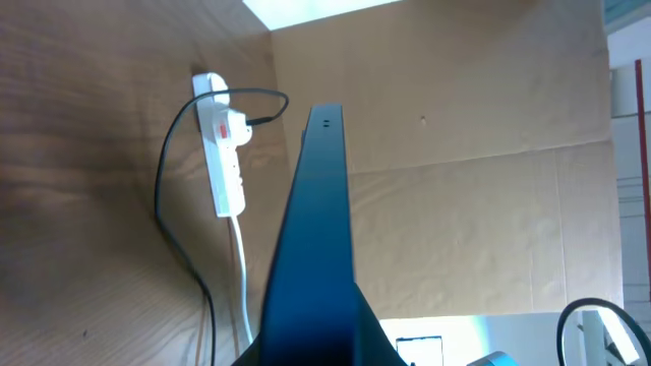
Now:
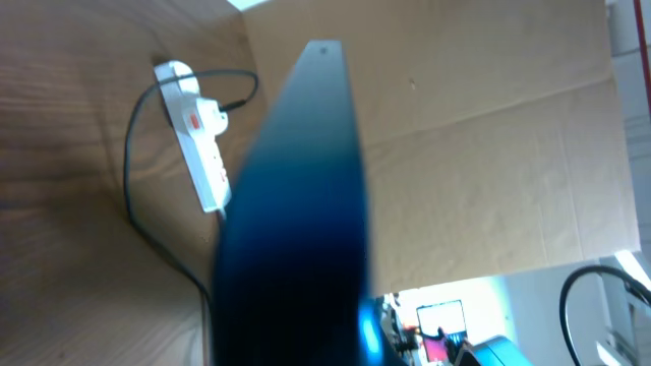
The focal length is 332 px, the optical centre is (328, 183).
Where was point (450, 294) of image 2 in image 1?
[433, 328]
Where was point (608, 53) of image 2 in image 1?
[608, 116]
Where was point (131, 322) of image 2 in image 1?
[142, 313]
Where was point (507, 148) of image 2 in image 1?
[505, 193]
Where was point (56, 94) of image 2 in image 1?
[111, 92]
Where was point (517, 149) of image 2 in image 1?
[515, 195]
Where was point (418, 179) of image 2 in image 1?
[418, 211]
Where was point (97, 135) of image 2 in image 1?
[137, 133]
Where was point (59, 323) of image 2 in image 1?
[85, 304]
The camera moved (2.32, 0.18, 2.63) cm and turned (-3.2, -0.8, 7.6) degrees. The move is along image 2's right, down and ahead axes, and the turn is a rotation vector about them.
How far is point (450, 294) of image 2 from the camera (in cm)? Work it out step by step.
Match in image 1: (433, 328)
Lens distortion: small
With the camera's turn undone = (433, 328) rotated by (3.2, 0.8, -7.6) degrees = (453, 292)
Shift in x = 453 - 450 = 3 px, too small to triangulate
Depth by eye ≈ 272.0 cm
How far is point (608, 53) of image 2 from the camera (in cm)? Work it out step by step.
Match in image 1: (608, 116)
Lens distortion: small
With the camera's turn undone = (608, 116) rotated by (3.2, 0.8, -7.6) degrees = (608, 58)
Shift in y = 58 - 53 = 5 px, too small to triangulate
Depth by eye ≈ 69.9 cm
